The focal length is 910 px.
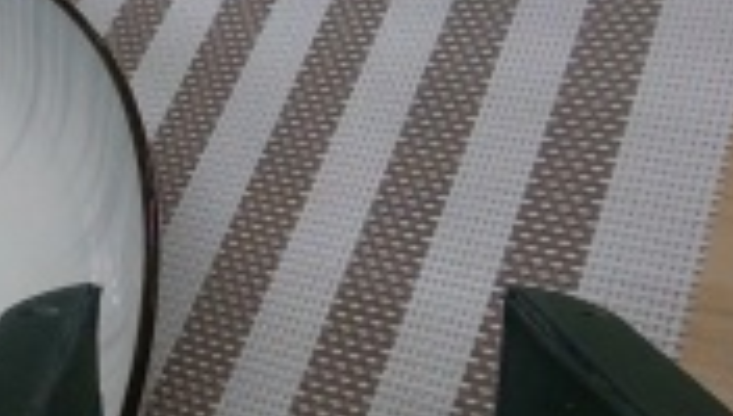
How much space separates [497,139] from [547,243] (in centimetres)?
2.1

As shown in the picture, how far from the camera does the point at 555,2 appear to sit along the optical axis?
164mm

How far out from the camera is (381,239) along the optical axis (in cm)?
14.6

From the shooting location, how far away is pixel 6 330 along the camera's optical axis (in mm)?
83

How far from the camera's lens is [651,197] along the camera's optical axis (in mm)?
141

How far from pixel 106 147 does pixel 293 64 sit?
0.143ft

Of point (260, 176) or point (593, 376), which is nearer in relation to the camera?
point (593, 376)

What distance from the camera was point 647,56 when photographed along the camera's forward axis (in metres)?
0.155

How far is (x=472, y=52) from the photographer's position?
0.533 ft

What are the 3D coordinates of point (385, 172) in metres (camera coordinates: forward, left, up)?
(0.153, -0.003, 0.006)

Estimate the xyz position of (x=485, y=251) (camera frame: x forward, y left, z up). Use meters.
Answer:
(0.141, -0.017, -0.007)

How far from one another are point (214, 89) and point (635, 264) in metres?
0.081

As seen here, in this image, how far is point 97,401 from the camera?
0.089 metres

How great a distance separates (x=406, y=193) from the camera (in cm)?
15.0

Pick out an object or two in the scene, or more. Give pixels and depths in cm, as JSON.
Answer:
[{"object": "striped mat", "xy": [431, 118], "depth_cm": 15.7}]

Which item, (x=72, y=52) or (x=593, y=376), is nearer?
(x=593, y=376)

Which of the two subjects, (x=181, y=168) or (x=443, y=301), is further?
(x=181, y=168)

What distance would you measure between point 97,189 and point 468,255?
5.9 centimetres
